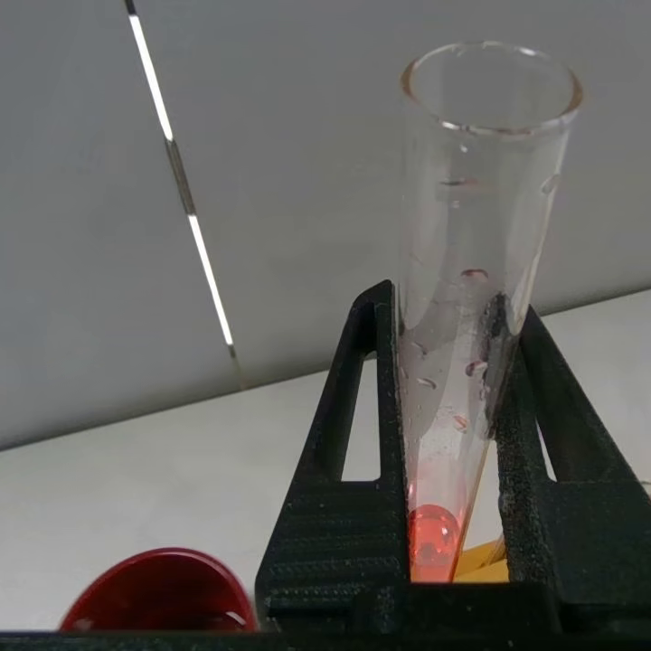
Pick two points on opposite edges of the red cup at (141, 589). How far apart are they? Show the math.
True span ≈ 6.7 cm
Opposite edges: (85, 589), (242, 589)
Span in the image = 242 - 85 = 157 px
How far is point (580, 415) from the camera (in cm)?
9.2
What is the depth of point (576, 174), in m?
0.374
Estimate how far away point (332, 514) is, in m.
0.077
